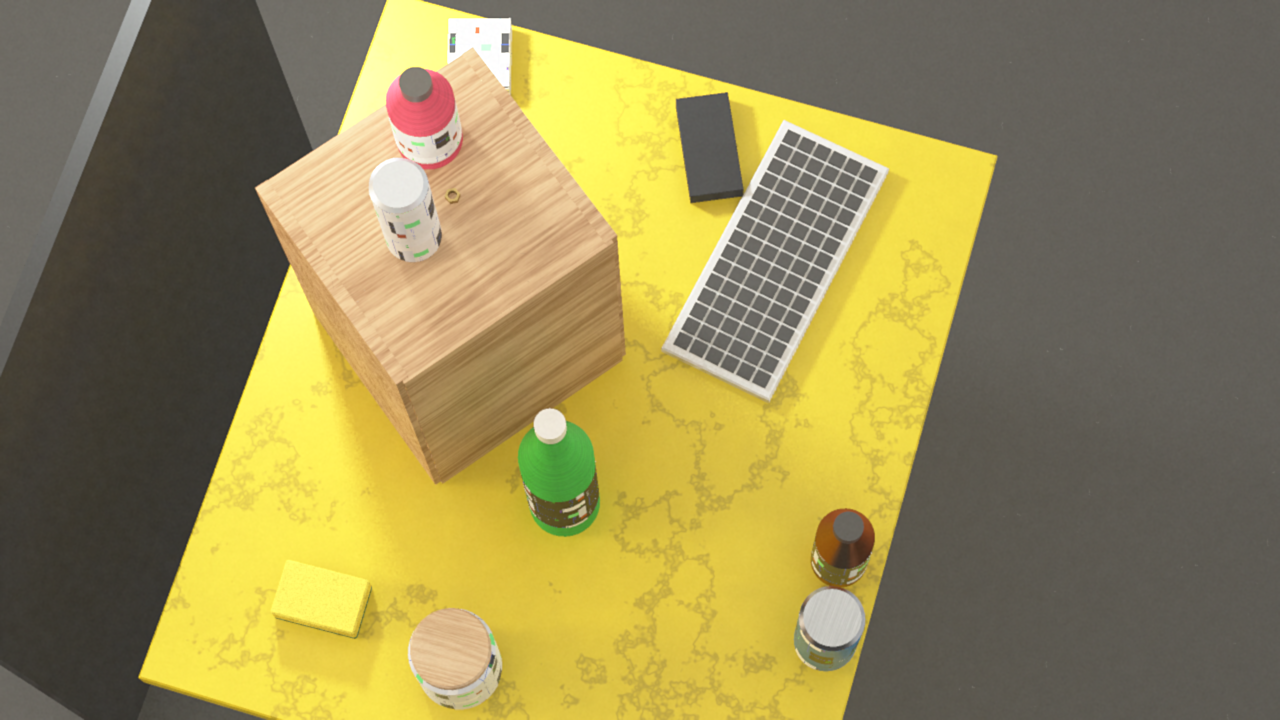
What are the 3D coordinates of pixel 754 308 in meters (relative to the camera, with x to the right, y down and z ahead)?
(0.124, -0.056, 2.551)

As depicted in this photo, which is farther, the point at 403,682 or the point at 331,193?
the point at 403,682

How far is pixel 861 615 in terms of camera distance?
7.675ft

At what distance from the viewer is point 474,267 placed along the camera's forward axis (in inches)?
86.53

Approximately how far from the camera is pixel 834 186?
259.1 centimetres

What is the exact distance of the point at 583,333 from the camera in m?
2.381

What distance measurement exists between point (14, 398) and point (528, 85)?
0.666m

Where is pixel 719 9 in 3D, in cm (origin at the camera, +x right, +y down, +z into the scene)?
(12.0, -52.9, 354.4)

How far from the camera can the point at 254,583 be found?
248.4cm

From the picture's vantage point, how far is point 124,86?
8.192 feet

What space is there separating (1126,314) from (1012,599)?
456mm

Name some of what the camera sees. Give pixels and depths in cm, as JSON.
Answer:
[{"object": "bottle", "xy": [559, 475], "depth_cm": 229.6}, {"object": "keyboard", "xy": [775, 261], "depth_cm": 256.9}]

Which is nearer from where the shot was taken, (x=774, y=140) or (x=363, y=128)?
(x=363, y=128)

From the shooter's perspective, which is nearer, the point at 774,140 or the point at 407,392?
the point at 407,392

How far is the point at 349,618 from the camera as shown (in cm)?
244.1

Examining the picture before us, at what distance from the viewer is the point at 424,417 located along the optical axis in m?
2.285

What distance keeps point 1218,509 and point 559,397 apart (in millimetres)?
1201

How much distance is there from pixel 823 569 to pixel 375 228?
0.594m
